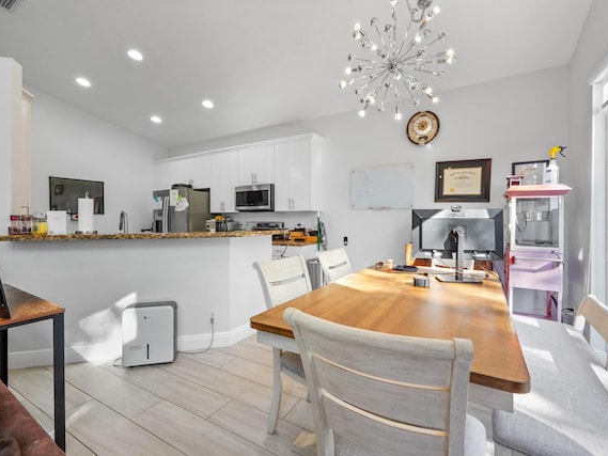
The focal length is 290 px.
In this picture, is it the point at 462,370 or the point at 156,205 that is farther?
the point at 156,205

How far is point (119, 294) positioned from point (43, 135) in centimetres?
353

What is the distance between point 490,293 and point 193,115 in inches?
177

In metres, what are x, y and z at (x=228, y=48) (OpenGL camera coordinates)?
(-0.79, 1.87, -2.99)

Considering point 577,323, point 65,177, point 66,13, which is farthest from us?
point 65,177

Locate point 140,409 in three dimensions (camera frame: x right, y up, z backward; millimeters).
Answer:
(-989, -1096, -1721)

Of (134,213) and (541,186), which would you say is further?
(134,213)

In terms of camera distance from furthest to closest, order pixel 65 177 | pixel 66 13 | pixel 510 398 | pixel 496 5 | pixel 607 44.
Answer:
pixel 65 177 → pixel 66 13 → pixel 496 5 → pixel 607 44 → pixel 510 398

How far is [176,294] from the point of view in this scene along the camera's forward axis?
247 centimetres

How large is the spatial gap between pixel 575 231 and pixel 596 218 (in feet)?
1.62

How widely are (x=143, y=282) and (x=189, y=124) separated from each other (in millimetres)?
3249

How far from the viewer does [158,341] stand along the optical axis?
87.4 inches

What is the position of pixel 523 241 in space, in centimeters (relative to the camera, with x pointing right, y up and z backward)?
(192, -12, -261)

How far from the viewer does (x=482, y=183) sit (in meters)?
3.21

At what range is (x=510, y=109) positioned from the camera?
307 centimetres

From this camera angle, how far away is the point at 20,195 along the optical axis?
97.7 inches

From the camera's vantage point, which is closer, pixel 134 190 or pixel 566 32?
pixel 566 32

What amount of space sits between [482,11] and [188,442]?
3.56 metres

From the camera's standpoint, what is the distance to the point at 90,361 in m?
2.27

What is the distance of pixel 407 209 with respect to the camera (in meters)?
3.61

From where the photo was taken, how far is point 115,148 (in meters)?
5.02

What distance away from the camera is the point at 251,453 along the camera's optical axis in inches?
55.9

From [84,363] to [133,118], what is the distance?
13.0 ft
